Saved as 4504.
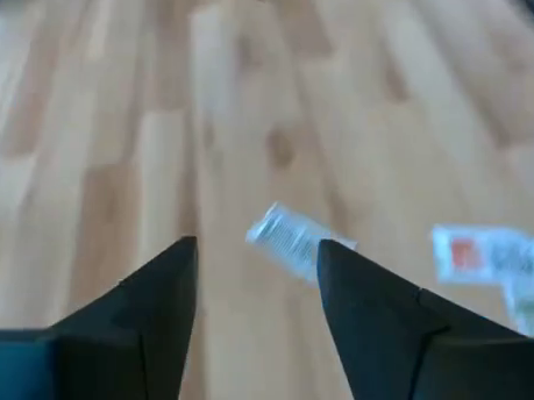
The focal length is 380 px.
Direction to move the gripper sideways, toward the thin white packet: right.
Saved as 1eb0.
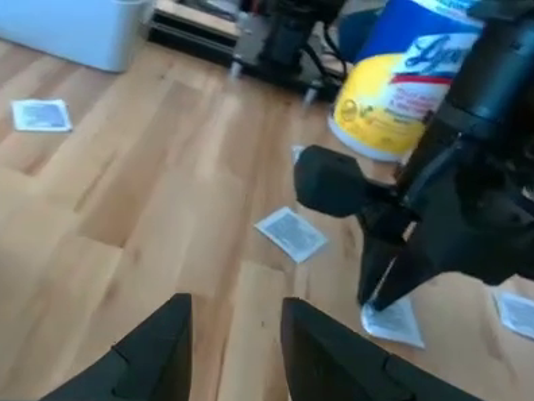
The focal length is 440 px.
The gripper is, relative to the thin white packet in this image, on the left.
